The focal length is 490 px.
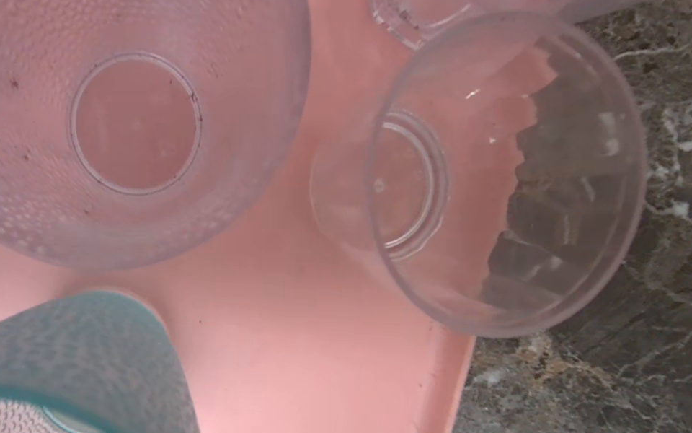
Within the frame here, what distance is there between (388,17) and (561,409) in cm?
17.6

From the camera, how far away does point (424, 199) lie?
212 millimetres

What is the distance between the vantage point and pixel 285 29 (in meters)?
0.092

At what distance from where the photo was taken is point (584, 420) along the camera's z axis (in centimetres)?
25.0

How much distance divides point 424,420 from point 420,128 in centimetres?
11.3

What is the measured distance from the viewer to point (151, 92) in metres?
0.173

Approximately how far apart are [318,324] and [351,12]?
0.379ft

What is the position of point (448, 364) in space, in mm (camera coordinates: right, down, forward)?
(39, 57, 214)

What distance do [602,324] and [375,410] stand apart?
110mm

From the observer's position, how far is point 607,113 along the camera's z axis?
0.483 feet

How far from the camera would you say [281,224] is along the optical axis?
19.3 centimetres

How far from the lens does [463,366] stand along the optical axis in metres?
0.209

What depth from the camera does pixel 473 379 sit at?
229 mm

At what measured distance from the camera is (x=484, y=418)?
23.2 cm

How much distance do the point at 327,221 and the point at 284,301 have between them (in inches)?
1.35

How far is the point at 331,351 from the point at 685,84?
0.189 meters

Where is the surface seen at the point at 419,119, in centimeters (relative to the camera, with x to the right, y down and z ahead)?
(2.6, -3.6, 21.2)

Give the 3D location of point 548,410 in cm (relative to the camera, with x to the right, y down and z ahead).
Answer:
(8.5, 8.1, 24.3)
